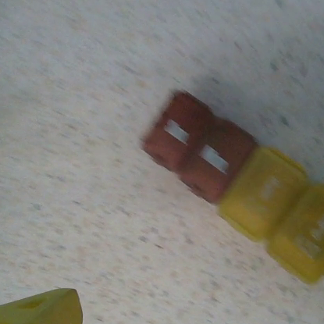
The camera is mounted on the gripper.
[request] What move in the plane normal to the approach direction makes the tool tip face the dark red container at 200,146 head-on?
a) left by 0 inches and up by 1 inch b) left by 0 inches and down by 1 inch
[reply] a) left by 0 inches and up by 1 inch
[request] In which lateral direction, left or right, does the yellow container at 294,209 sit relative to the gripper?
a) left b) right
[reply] b) right
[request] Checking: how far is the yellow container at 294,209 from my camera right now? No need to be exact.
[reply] 5 inches.
